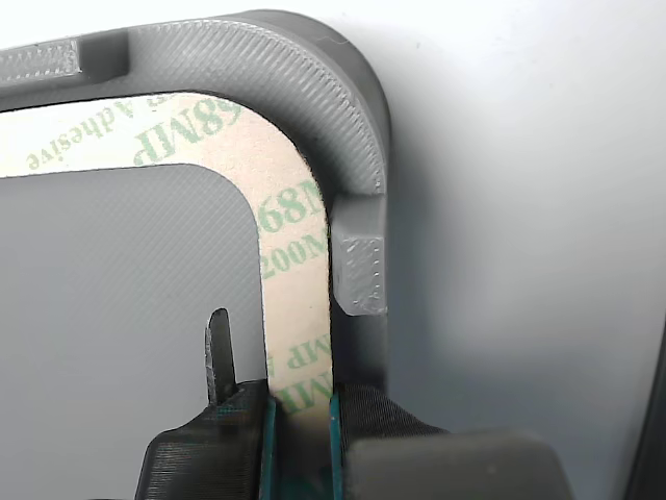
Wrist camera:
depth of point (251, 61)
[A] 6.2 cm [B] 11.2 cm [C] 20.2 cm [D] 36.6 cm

[B]

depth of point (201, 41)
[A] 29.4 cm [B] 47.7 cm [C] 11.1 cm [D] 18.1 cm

[C]

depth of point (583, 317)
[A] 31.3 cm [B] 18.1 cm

[B]

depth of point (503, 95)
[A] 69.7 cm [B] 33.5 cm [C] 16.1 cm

[C]

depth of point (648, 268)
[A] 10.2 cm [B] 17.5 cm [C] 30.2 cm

[B]

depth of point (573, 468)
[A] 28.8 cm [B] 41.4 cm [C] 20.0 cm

[C]

